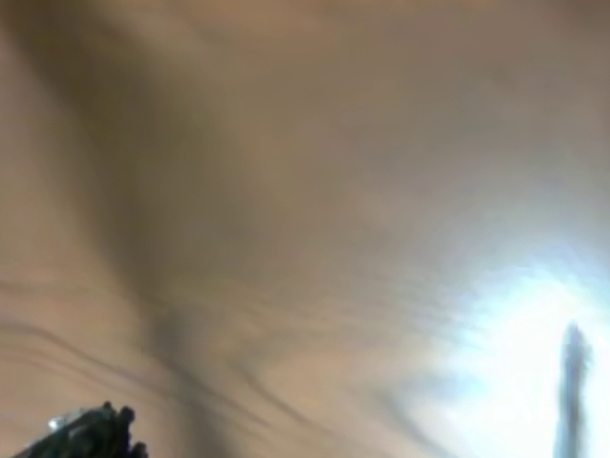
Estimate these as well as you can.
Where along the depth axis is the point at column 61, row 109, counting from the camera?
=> 39.3 cm
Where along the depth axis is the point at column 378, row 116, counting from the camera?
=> 25.8 cm
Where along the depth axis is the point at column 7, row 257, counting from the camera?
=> 48.0 cm
